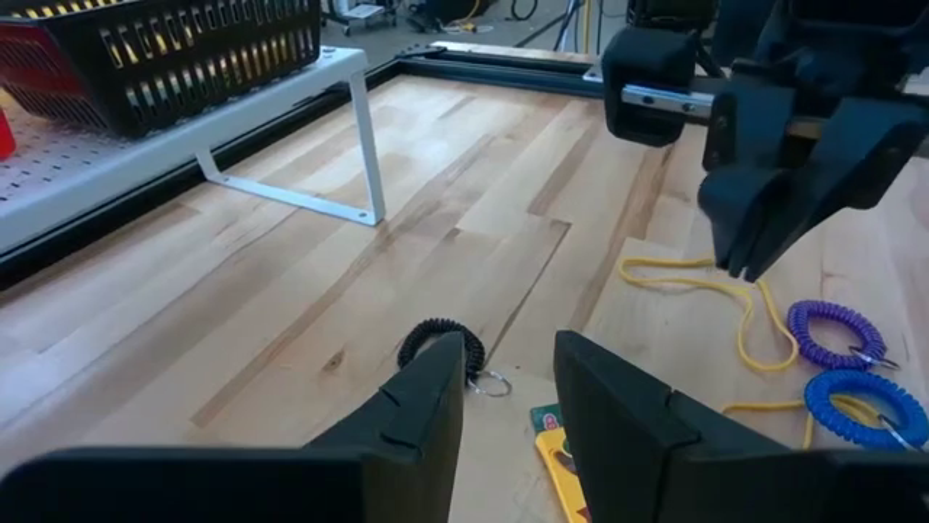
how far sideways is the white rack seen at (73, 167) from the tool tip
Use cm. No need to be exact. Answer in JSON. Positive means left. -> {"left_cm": 17}
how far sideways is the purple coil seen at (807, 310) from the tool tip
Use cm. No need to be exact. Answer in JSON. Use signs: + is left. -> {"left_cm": -20}
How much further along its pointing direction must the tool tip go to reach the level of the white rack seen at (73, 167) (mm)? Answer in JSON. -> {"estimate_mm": 96}
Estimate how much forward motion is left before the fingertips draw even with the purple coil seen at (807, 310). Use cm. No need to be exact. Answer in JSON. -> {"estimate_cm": 16}
